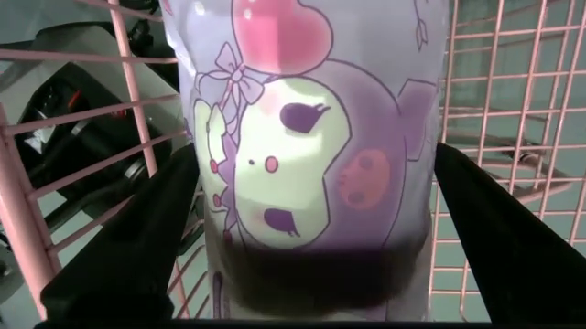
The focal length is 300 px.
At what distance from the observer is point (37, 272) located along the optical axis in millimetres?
105

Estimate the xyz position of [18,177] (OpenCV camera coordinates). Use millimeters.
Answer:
(-91, 4, 99)

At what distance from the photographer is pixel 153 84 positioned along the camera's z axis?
59.8 centimetres

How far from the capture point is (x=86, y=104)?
65.3 cm

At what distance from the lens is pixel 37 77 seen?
625 mm

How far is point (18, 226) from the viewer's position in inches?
3.90

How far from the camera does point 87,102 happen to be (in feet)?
2.15

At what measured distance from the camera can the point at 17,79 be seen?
0.63 metres

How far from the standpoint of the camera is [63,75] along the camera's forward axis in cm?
62.8

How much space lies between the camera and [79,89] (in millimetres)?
641
